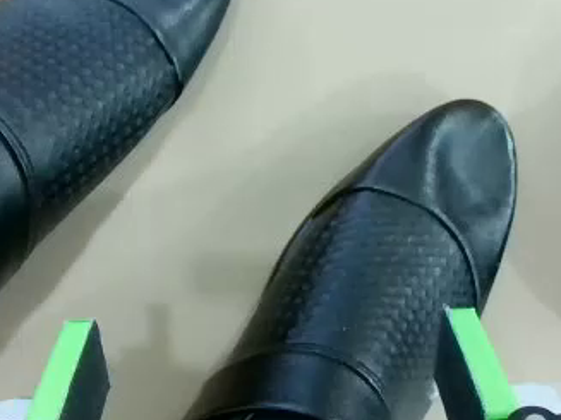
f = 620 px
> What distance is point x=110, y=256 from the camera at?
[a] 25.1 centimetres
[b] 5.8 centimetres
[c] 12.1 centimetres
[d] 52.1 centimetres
a
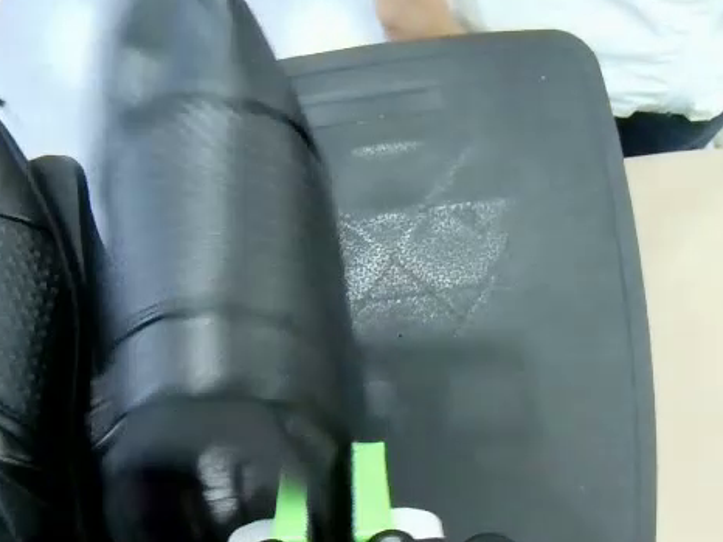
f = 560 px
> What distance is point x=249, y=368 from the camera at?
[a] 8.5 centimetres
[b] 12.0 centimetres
b
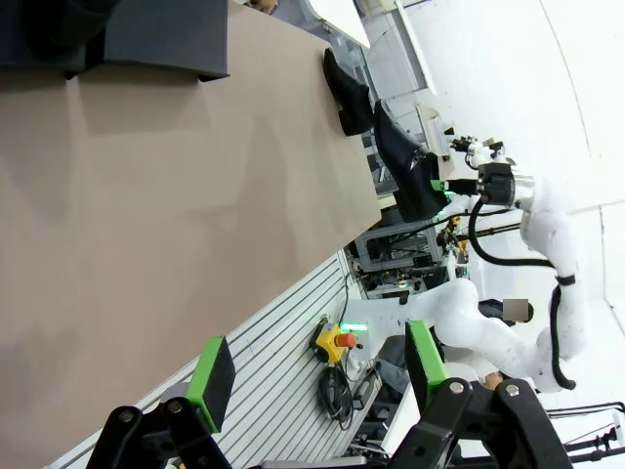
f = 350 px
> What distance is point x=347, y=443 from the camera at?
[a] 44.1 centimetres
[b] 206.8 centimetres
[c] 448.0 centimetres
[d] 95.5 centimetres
d
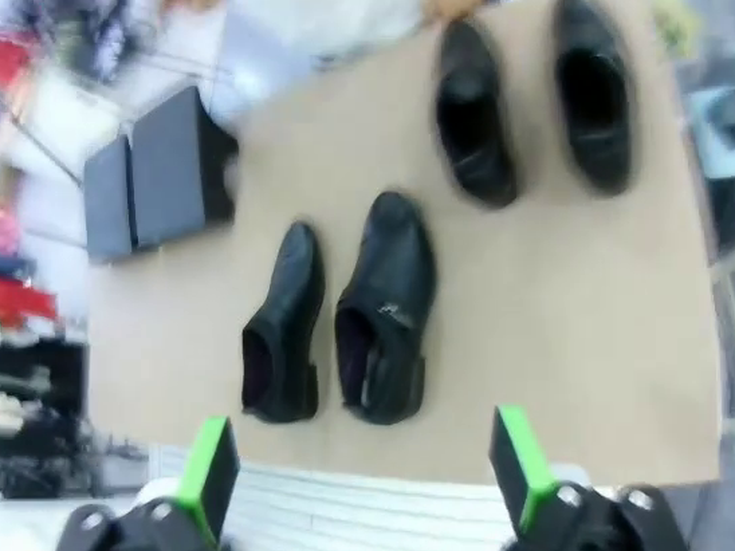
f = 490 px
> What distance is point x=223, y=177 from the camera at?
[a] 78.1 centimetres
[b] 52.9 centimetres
a
